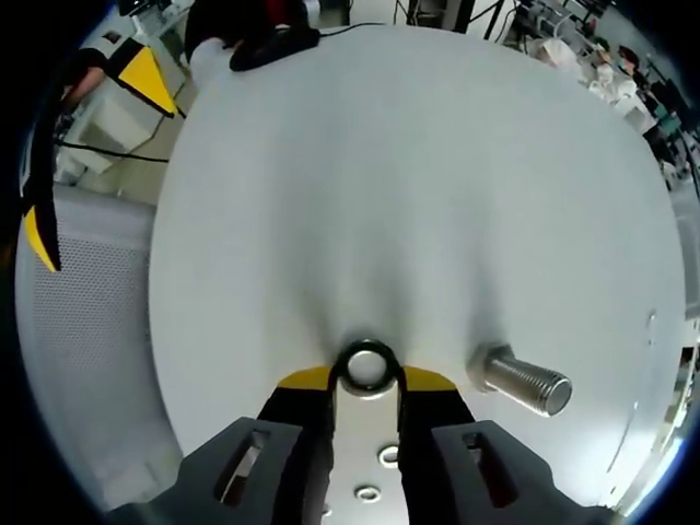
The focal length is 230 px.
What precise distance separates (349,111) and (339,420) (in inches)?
8.56

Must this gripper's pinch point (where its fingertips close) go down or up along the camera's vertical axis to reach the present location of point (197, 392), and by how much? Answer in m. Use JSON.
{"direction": "down", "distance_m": 0.030}

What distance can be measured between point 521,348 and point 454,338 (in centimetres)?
5.4

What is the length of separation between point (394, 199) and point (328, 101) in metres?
0.107

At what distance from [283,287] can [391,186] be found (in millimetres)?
91

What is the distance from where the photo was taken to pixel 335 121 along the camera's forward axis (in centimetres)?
15.0

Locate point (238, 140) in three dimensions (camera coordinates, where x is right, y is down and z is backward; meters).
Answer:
(-0.098, -0.105, -0.152)

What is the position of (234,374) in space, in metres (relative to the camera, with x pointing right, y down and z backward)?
(-0.080, 0.069, -0.125)

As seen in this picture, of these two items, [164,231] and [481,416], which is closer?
[481,416]

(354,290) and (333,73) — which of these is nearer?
(354,290)

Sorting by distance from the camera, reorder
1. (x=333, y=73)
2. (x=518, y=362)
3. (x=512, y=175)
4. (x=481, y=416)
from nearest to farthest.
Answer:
(x=518, y=362)
(x=481, y=416)
(x=512, y=175)
(x=333, y=73)

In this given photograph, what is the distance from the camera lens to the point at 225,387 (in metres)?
0.123

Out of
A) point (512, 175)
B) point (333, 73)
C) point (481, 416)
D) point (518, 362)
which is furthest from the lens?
point (333, 73)

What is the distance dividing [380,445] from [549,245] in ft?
0.604

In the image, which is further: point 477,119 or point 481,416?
point 477,119

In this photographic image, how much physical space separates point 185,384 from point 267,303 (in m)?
0.102

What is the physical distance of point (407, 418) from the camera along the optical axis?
0.067m

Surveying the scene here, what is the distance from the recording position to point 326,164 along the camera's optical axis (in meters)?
0.144

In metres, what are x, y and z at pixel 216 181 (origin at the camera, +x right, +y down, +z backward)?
(-0.110, -0.067, -0.147)

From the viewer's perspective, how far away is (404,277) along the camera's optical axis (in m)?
0.131

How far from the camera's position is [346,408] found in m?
0.120

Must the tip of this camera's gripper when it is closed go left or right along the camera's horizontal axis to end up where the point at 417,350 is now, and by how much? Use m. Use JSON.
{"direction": "right", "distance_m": 0.030}

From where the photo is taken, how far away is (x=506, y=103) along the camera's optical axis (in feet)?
0.505

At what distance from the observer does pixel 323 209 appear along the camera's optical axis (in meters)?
0.139

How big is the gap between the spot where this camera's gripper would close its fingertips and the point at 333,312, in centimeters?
4.1

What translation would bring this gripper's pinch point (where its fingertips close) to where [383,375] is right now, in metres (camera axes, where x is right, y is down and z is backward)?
(0.010, 0.000, 0.004)

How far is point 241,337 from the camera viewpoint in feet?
0.421
